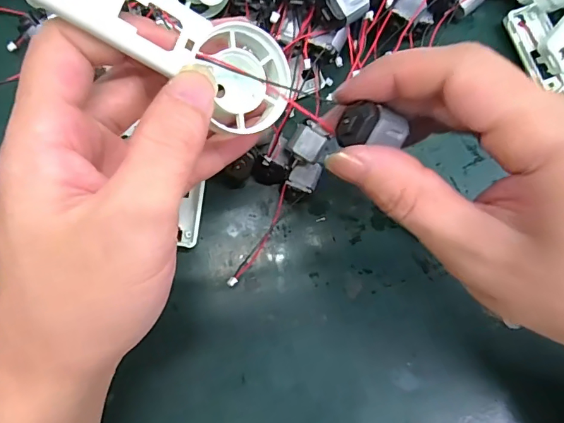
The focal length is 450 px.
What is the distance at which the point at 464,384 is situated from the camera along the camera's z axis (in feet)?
0.882

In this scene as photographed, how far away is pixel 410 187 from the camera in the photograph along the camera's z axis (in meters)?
0.162

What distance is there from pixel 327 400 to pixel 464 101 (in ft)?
0.584

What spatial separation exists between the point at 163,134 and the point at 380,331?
0.186m

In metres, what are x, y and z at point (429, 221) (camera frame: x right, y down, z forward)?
(0.050, 0.004, 0.163)

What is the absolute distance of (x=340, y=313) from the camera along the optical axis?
267 millimetres

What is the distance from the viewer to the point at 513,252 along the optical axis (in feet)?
0.503

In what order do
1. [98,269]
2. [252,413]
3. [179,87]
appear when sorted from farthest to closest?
[252,413] > [179,87] > [98,269]

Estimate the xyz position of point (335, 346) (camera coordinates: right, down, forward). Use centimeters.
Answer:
(2.9, 7.7, 26.3)

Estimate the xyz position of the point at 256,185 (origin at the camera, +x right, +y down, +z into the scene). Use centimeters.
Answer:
(-1.7, -1.6, 27.8)

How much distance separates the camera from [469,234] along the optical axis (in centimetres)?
15.8

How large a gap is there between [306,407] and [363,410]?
0.103 feet

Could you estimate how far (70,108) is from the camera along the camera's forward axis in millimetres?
138

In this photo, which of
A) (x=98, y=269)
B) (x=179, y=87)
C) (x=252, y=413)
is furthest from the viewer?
(x=252, y=413)

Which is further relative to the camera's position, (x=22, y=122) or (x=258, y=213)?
(x=258, y=213)

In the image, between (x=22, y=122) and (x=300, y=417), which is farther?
(x=300, y=417)

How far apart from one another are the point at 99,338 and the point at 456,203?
0.407 ft

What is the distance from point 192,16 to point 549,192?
12.6cm

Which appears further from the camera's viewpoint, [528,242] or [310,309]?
[310,309]

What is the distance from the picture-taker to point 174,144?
13.6cm

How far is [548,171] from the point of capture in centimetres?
14.2

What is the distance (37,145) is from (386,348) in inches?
8.42

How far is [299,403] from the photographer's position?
0.254m
